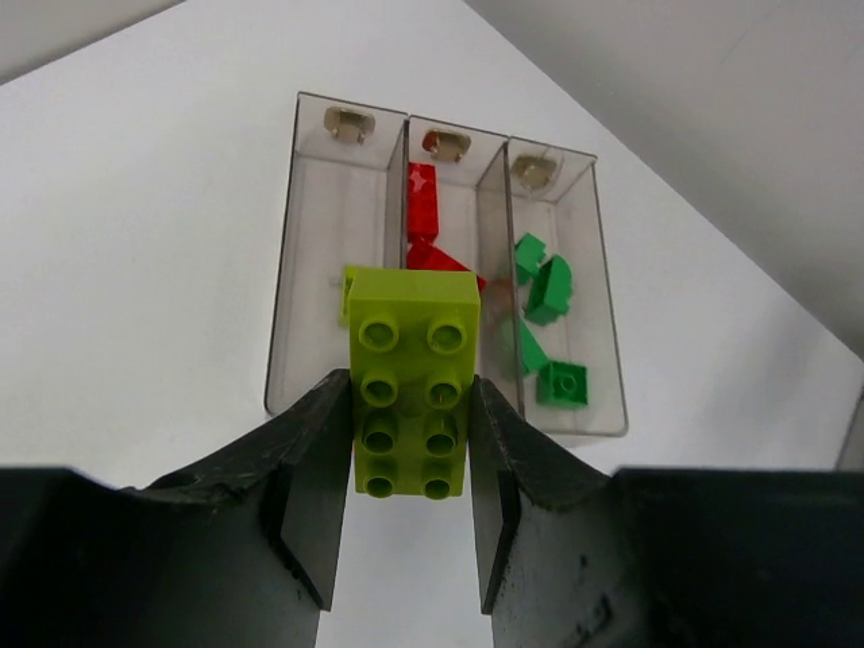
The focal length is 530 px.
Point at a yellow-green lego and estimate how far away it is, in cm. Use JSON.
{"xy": [412, 317], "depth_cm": 13.0}
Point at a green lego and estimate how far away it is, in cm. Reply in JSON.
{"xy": [554, 284], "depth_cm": 41.2}
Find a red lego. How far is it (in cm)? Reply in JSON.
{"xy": [421, 174], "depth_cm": 42.4}
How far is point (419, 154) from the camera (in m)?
0.420
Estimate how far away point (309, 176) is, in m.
0.417
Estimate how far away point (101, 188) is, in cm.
36.6
